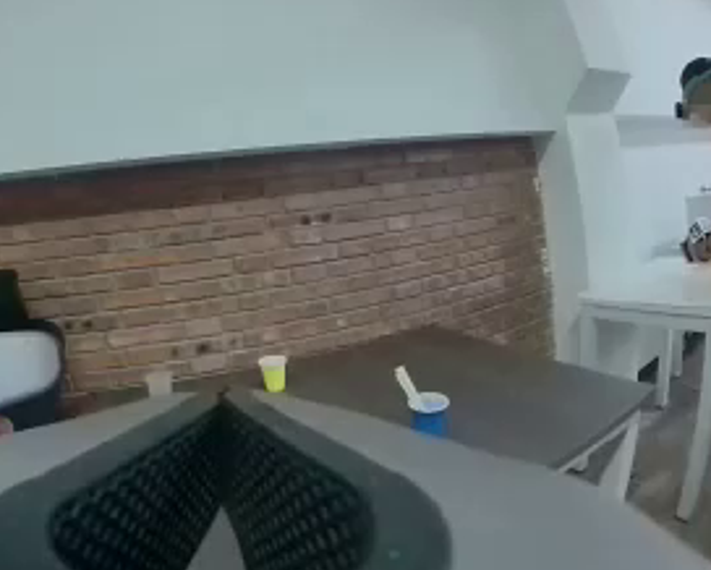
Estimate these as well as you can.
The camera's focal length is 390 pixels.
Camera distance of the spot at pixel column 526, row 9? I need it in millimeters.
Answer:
roughly 1503 mm
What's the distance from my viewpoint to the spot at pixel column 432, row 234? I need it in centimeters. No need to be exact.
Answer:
roughly 149 cm
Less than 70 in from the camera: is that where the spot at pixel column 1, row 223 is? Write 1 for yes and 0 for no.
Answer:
1
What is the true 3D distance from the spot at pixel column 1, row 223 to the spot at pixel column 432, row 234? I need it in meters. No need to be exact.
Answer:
roughly 1.44 m
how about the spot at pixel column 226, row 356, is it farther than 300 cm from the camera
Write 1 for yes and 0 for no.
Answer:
0
